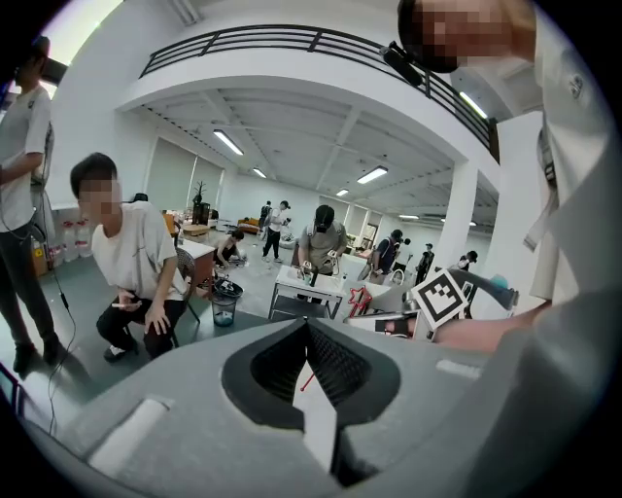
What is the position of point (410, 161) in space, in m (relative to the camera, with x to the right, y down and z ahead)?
(1.889, -1.560, 2.144)

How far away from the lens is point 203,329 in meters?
1.045

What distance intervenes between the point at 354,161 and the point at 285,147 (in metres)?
1.675

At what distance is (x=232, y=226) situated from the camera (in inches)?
215.72

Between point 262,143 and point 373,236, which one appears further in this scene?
point 373,236

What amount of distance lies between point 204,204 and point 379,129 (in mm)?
5044

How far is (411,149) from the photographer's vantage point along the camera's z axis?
1780 mm

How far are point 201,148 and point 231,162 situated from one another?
4.684 ft

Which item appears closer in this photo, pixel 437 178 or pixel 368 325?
pixel 368 325

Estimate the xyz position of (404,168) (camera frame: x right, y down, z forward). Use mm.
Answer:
(1971, -1587, 2452)

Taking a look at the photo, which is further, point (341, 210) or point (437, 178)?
point (341, 210)

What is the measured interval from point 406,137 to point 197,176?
18.551 ft

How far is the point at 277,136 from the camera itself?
2650 mm

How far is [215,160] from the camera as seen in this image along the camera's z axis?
13.816 ft

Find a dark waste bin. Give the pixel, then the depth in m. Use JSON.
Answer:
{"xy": [224, 292], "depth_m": 1.955}

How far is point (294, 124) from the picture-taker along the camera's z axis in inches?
83.35

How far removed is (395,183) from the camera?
11.120 feet

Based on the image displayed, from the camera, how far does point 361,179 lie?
120.58 inches
